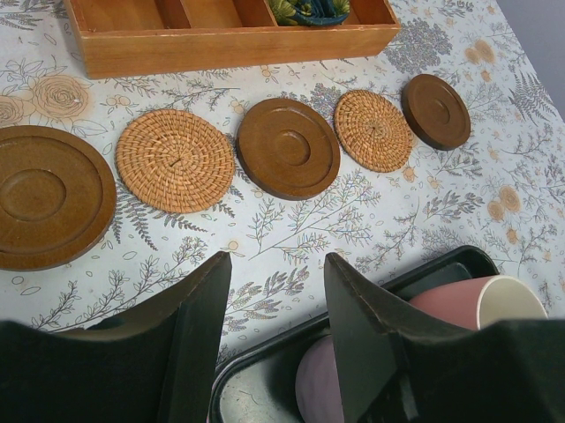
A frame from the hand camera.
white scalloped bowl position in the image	not in this picture
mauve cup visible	yes
